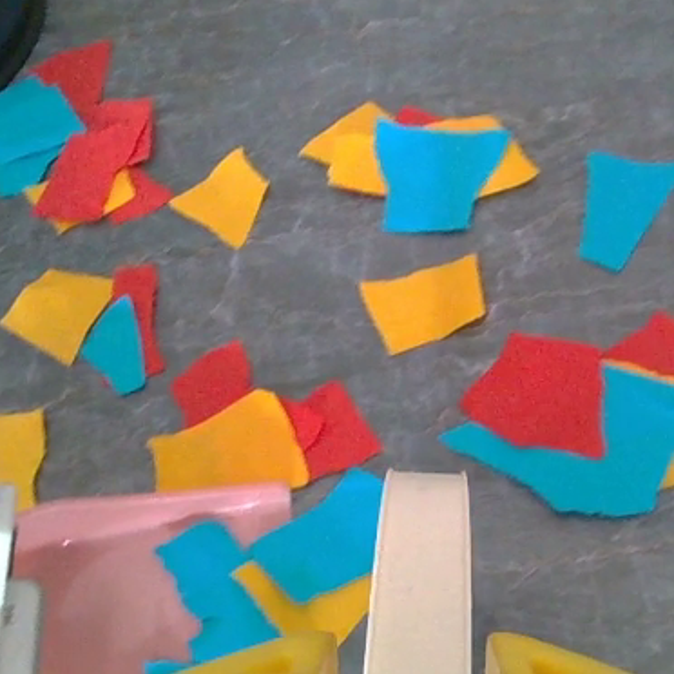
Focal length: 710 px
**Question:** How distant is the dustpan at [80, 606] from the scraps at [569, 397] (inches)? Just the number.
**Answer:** 9

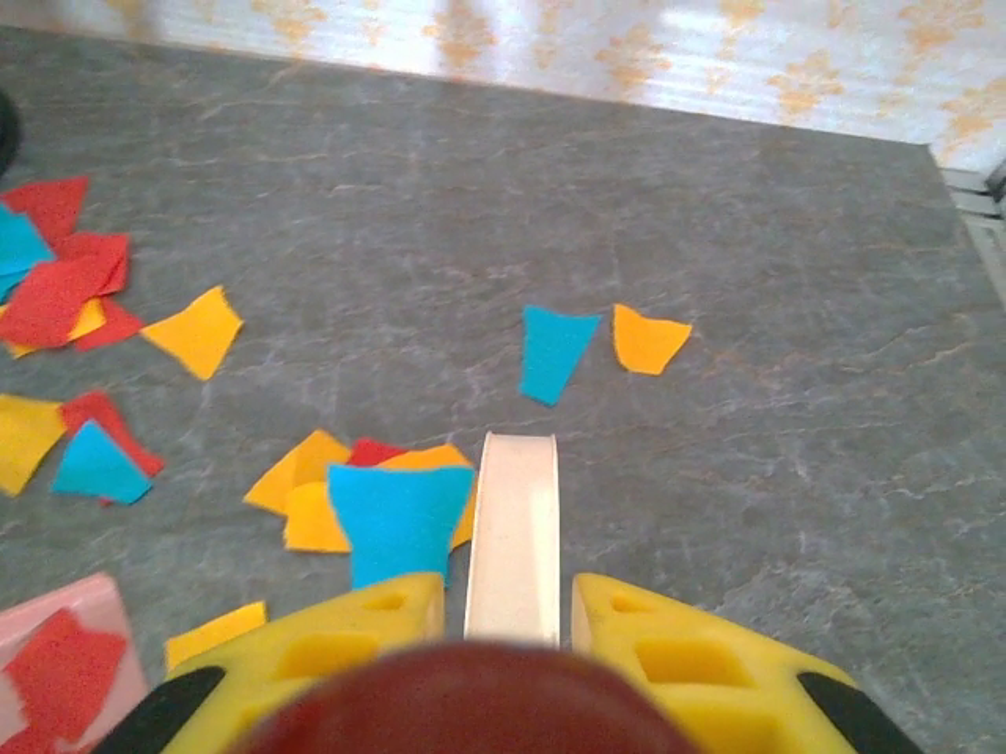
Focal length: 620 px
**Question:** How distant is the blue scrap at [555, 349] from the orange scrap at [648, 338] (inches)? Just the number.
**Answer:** 2

